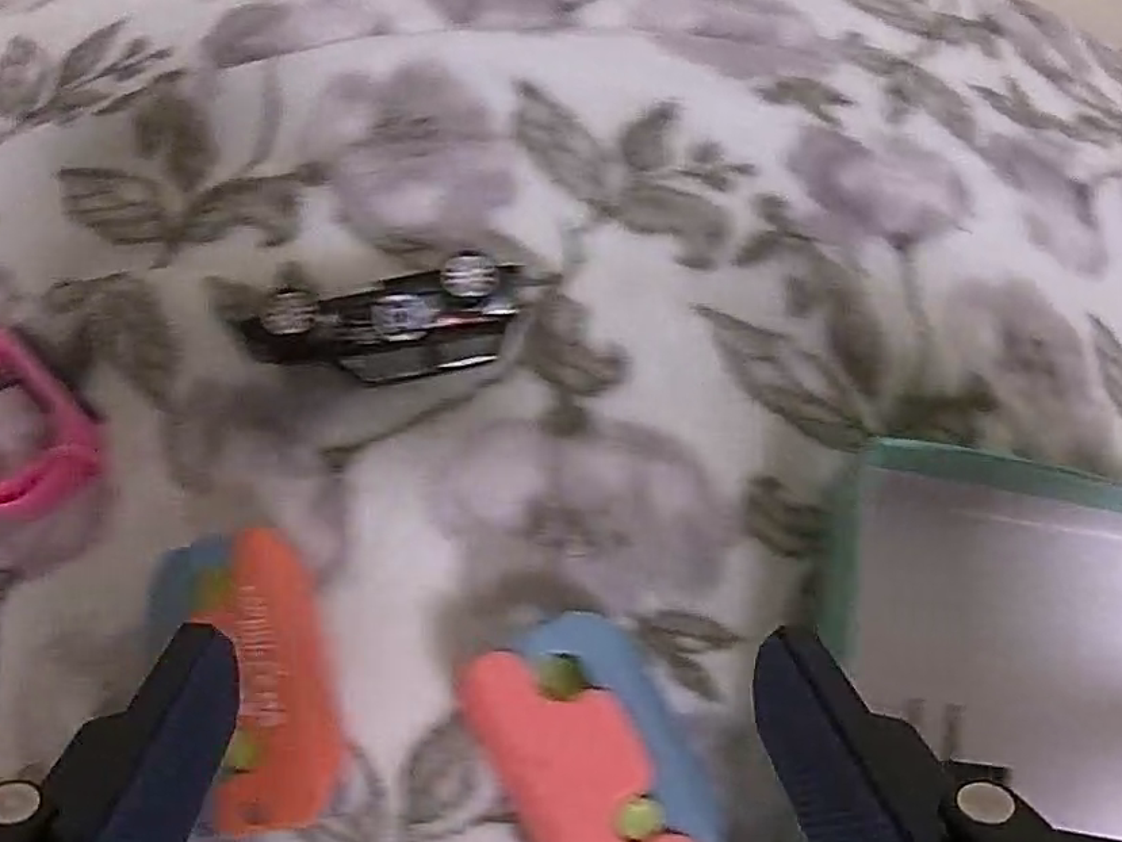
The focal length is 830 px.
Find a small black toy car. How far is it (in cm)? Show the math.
Position in the image: (394, 329)
Edge pixels: (251, 353), (522, 301)
Apparent size = √((522 - 251)² + (353 - 301)²) = 276 px
Actual size ≈ 6.8 cm
Depth = focal length × actual size / apparent size = 830 × 6.8 / 276 = 20.4 cm
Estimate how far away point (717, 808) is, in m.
0.17
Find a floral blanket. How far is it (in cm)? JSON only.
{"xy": [360, 140], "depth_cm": 24.2}
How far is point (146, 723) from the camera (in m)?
0.09
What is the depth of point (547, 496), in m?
0.21
